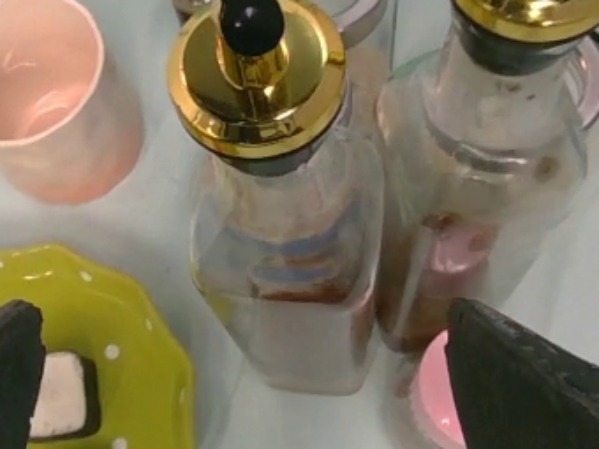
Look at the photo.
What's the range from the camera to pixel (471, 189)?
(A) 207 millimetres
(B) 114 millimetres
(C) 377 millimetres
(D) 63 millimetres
(A) 207 millimetres
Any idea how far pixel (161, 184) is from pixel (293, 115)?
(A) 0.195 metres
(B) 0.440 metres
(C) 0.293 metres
(C) 0.293 metres
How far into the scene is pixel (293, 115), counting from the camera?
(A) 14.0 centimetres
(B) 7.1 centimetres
(A) 14.0 centimetres
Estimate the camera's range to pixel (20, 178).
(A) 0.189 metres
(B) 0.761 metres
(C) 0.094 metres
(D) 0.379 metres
(D) 0.379 metres
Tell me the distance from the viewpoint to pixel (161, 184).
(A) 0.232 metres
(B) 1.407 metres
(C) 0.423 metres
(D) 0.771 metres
(C) 0.423 metres
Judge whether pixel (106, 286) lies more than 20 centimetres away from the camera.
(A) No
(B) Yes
(B) Yes
